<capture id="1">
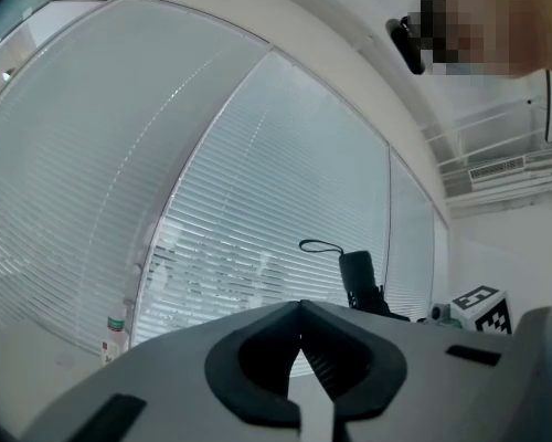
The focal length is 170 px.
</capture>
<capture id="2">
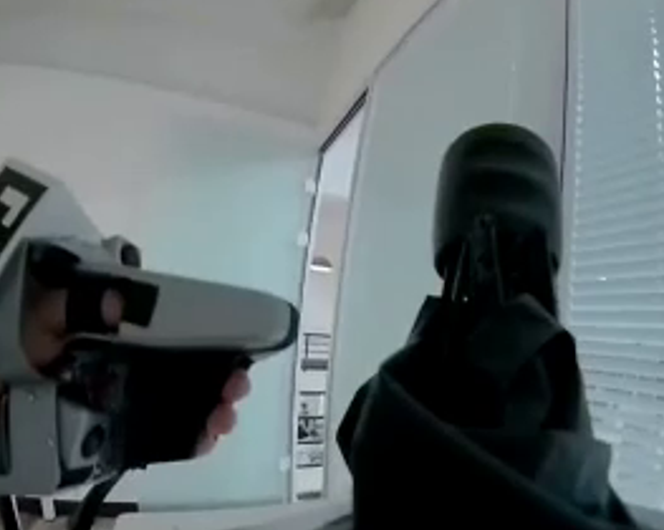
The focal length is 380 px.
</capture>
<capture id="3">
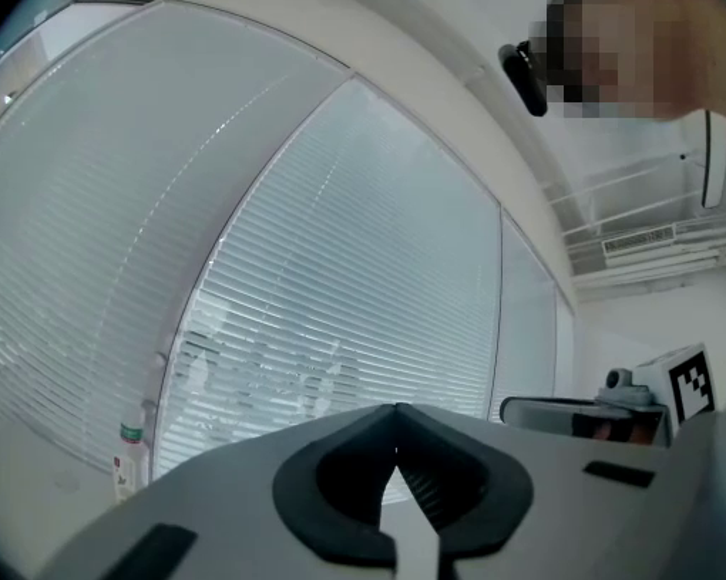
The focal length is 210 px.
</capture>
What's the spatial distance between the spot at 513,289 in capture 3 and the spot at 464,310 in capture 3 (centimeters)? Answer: Around 55.7 cm.
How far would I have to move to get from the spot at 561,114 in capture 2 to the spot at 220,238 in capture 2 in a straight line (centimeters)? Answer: Just about 220.2 cm.
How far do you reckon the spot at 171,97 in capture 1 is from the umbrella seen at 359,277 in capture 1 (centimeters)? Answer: I'd say 76.6 cm.
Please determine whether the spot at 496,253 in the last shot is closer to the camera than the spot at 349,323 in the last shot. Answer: no
